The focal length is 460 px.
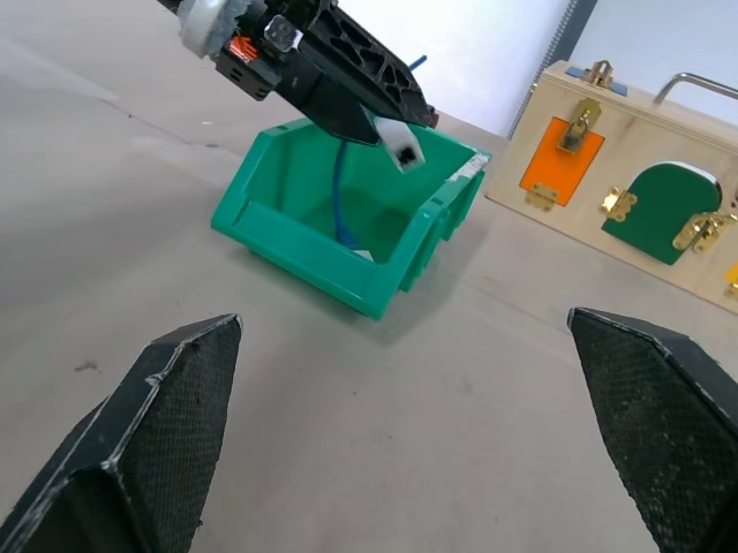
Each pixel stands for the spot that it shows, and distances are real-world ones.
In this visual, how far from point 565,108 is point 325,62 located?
0.30 m

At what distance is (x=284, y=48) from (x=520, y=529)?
0.23 m

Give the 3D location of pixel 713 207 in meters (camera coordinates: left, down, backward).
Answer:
(-0.302, -0.058, -0.387)

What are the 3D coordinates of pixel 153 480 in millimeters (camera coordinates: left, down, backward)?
(29, 29, -63)

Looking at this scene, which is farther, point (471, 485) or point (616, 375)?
point (471, 485)

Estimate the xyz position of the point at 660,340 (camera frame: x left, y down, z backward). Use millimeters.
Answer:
(-49, 11, -73)

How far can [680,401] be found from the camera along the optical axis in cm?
6.6

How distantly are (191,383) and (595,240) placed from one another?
0.45m

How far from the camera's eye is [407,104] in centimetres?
21.6

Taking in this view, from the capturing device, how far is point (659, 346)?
7.2cm

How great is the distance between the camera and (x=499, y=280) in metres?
0.36

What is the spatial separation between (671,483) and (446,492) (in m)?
0.15

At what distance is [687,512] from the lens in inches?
2.55

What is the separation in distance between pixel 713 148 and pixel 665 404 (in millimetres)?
405

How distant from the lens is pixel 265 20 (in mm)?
190

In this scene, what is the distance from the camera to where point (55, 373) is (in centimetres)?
20.2

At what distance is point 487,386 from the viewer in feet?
0.86

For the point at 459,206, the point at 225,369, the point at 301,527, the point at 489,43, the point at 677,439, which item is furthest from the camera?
the point at 489,43

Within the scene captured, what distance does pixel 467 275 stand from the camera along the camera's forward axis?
353 millimetres

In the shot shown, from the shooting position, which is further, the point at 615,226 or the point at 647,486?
the point at 615,226

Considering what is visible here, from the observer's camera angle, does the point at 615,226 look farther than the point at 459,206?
Yes

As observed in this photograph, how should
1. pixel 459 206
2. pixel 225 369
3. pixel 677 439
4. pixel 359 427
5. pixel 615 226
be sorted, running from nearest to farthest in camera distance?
pixel 677 439 → pixel 225 369 → pixel 359 427 → pixel 459 206 → pixel 615 226

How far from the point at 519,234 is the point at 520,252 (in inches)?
1.41
